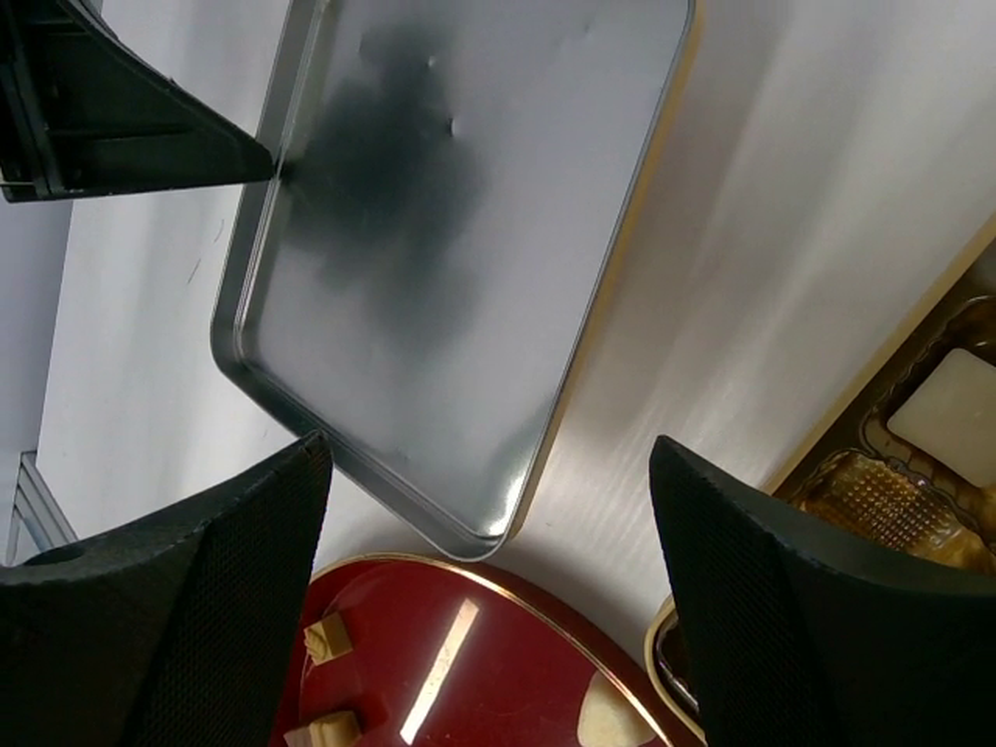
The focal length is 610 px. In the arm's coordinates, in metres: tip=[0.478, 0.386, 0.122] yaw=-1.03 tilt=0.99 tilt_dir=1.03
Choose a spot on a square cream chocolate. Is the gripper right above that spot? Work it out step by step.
Square cream chocolate: pixel (950, 416)
Spot straight below the gripper: (640, 412)
Offset right in the image: about 0.093 m
Offset up in the image: about 0.007 m
Image right, in the arm's axes = (cos(yaw), sin(yaw)) = (cos(-1.03), sin(-1.03)) = (0.515, -0.857)
Image up, in the arm's axes = (-sin(yaw), cos(yaw)) = (0.857, 0.515)
Move = offset right * image right + offset up * image up = 0.093 * (0.515, -0.857) + 0.007 * (0.857, 0.515) = (0.054, -0.076) m
New position = tip + move = (0.478, 0.386) + (0.054, -0.076) = (0.532, 0.310) m
Length of the move = sqrt(0.054^2 + (-0.076)^2) = 0.093 m
Lined up (within 0.02 m)? 0.093 >= 0.02, so no
